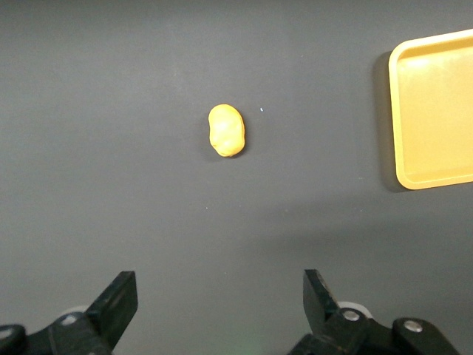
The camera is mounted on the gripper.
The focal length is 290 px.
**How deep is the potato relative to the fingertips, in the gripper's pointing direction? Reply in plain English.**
360 mm from the fingertips.

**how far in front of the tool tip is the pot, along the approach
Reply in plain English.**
I'd need a view that shows the pot, and this one doesn't.

